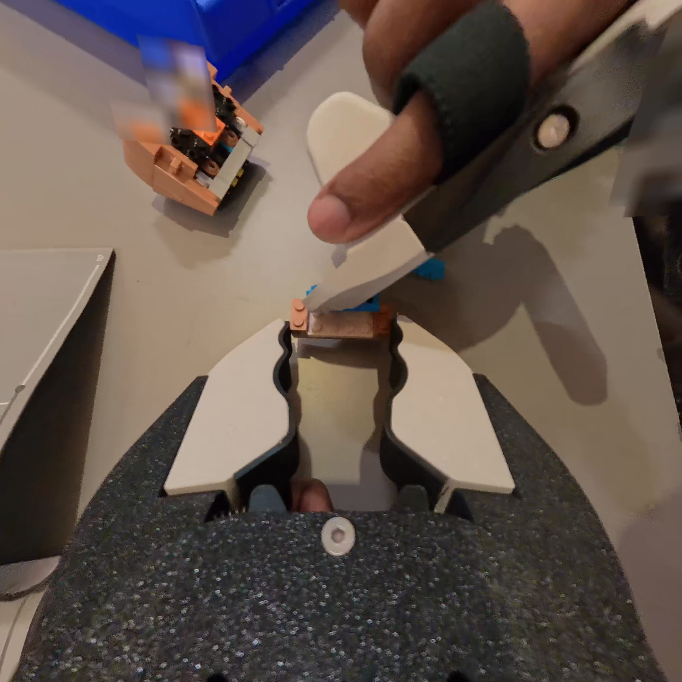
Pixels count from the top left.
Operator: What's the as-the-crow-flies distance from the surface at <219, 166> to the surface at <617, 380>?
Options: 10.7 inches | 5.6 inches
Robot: 10.7 inches
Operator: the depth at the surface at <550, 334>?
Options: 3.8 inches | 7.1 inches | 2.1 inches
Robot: 7.1 inches
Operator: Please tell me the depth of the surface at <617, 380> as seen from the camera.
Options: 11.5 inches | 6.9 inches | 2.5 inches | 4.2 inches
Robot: 6.9 inches
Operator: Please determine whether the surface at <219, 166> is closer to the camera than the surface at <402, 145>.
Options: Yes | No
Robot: No
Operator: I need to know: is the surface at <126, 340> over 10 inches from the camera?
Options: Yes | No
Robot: No
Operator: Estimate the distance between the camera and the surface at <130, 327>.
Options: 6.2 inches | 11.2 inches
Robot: 6.2 inches
